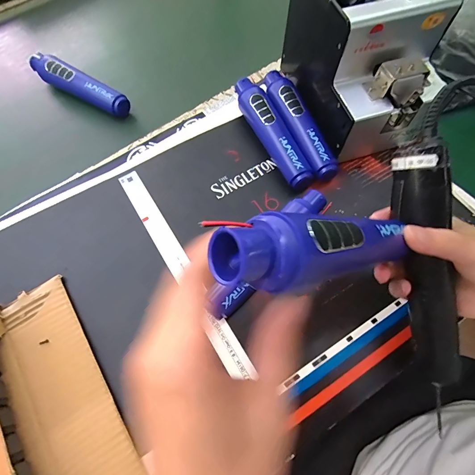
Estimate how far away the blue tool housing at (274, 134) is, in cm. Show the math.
Edge pixels: (239, 80), (305, 187)
Physical span ≈ 16.3 cm
Apparent span = √((305 - 239)² + (187 - 80)²) = 126 px
Focal length ≈ 310 px
Depth = focal length · physical span / apparent span = 310 · 16.3 / 126 = 40.1 cm
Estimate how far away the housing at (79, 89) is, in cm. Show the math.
Edge pixels: (29, 57), (129, 113)
Physical span ≈ 16.8 cm
Apparent span = √((129 - 29)² + (113 - 57)²) = 115 px
Depth = focal length · physical span / apparent span = 310 · 16.8 / 115 = 45.3 cm
